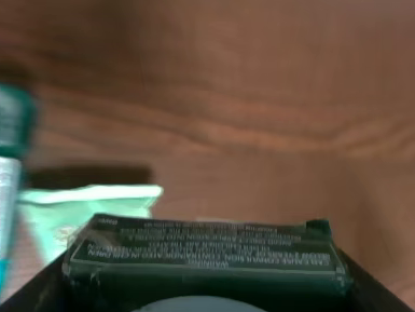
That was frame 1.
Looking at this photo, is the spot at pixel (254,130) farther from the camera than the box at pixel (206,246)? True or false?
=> true
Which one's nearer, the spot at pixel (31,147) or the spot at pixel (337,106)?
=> spot at pixel (31,147)
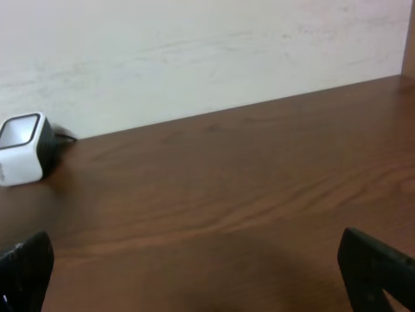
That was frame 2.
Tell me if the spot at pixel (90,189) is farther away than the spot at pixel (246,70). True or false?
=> false
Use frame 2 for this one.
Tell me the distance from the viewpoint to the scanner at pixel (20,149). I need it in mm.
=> 442
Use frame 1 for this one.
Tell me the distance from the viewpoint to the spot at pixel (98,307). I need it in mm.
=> 72
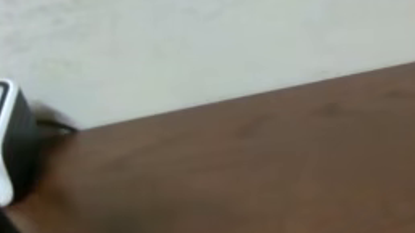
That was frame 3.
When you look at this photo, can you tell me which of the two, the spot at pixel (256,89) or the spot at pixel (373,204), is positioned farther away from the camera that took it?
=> spot at pixel (256,89)
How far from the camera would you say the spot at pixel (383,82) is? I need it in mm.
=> 556
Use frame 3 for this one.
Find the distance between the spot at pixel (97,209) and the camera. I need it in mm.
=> 470
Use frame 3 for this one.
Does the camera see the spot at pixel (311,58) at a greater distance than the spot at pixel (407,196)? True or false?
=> true
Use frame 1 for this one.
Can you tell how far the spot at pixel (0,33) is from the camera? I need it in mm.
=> 216
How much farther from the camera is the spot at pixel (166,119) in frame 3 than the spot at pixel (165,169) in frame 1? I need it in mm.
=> 331
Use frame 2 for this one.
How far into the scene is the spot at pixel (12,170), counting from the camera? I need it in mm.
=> 446
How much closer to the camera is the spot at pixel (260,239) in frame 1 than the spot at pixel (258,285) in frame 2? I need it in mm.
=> 182
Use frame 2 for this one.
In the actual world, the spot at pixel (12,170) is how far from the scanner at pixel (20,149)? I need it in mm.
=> 39
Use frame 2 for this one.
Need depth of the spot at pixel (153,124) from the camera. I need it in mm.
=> 595
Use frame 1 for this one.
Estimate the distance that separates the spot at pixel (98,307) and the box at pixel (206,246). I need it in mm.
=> 25
